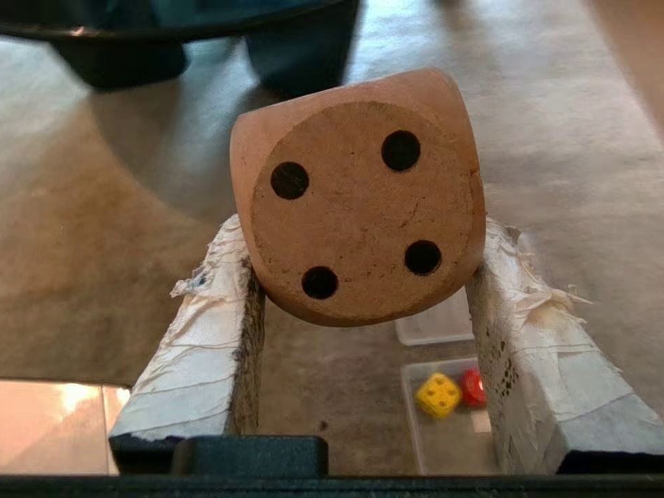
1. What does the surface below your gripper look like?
It is a smooth, brownish-grey surface with light reflecting off parts of it.
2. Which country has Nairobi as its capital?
Nairobi is the capital of Kenya.
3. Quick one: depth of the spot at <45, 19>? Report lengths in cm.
45.4
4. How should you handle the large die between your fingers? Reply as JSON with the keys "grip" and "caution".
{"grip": "steady, moderate pressure on two opposite sides", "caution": "the rounded edges could let it slip, so keep the fingers centred on its sides"}
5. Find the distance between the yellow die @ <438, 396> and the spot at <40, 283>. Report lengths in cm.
71.7
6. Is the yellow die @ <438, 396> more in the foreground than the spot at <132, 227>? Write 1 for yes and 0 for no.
1
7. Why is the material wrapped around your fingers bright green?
It isn't green; the worn wrapping on my fingers is whitish.
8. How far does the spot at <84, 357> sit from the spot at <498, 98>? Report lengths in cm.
98.5
